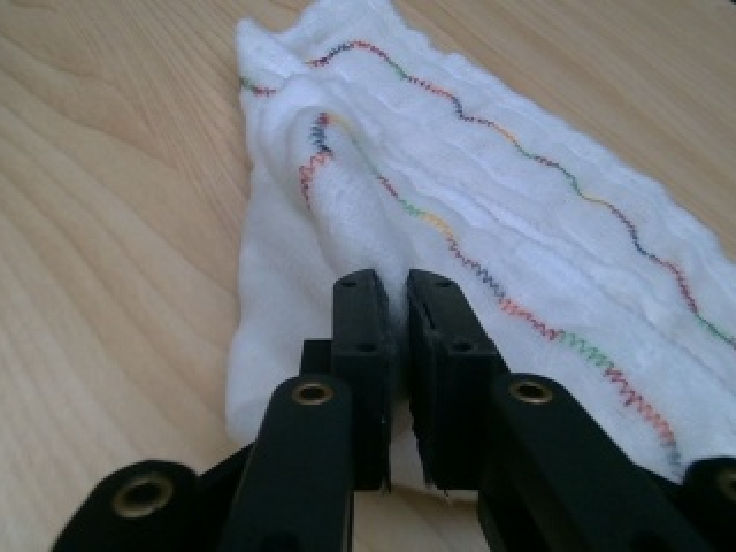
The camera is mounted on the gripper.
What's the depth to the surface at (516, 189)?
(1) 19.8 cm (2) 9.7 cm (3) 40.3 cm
(1)
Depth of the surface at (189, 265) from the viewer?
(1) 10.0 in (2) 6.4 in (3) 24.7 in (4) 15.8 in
(2)
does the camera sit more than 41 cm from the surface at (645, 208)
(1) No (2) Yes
(1)
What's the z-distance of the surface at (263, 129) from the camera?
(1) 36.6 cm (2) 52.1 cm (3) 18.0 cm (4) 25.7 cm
(3)
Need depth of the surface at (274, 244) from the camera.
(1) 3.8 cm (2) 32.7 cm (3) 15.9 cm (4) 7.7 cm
(3)
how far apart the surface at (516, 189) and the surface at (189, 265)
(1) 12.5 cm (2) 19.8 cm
(1)
